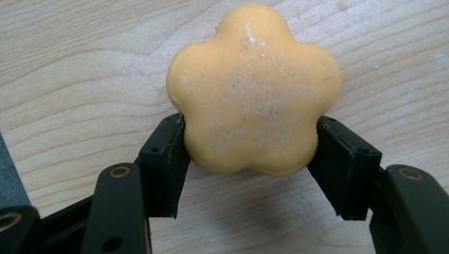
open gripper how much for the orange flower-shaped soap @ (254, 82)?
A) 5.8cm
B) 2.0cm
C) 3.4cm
A

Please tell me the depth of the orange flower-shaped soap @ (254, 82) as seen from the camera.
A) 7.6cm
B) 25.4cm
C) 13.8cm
A

